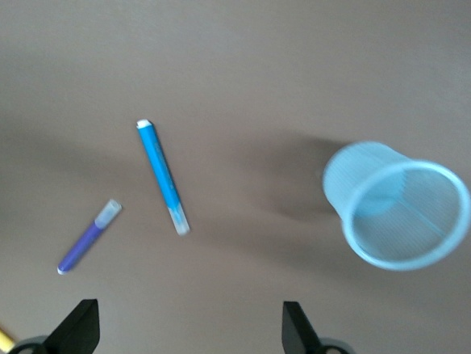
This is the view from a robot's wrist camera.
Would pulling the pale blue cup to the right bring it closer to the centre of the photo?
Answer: No.
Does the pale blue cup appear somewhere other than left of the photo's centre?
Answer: Yes.
